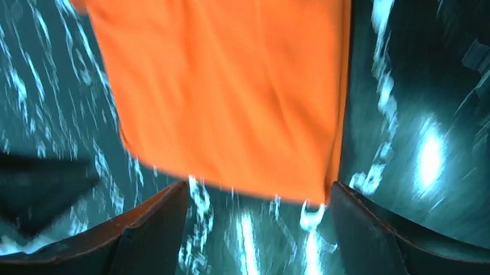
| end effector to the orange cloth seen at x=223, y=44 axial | 0.127 metres. |
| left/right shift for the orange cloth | Left by 0.026 metres. |
